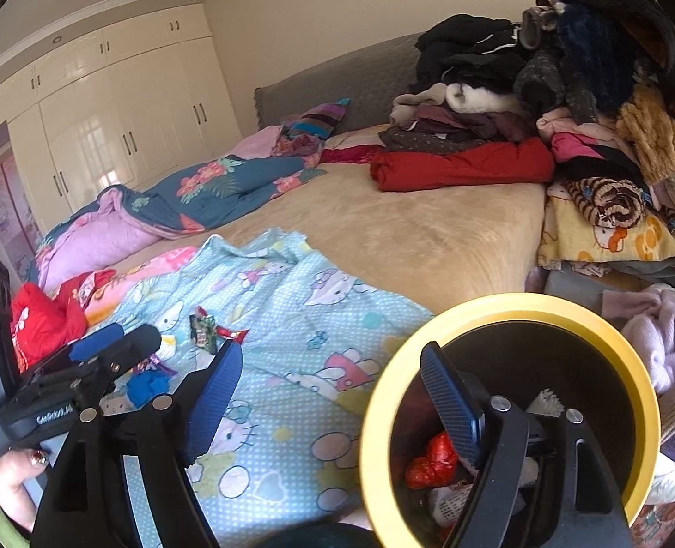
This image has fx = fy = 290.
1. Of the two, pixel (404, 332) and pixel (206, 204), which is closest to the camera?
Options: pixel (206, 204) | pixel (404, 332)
pixel (404, 332)
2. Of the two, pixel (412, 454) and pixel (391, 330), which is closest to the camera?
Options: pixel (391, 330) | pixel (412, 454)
pixel (412, 454)
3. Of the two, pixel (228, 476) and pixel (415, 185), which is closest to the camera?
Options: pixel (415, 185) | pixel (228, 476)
pixel (228, 476)
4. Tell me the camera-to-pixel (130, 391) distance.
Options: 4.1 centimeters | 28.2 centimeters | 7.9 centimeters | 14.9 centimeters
28.2 centimeters
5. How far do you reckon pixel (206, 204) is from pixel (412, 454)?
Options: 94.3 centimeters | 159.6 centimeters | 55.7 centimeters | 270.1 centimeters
94.3 centimeters
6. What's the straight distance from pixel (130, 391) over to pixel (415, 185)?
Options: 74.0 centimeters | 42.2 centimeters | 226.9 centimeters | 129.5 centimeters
74.0 centimeters
